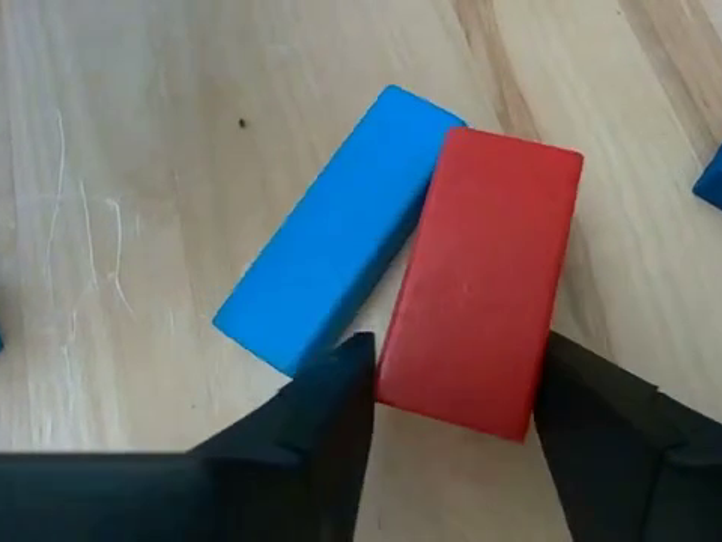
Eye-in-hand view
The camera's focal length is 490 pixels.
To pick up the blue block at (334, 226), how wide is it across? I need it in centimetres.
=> 2.7 cm.
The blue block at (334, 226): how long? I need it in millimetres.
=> 74 mm.
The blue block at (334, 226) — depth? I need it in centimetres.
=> 11.6 cm.
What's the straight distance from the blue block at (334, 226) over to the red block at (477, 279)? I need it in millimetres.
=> 41 mm.
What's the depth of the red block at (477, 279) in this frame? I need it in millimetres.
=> 91 mm.
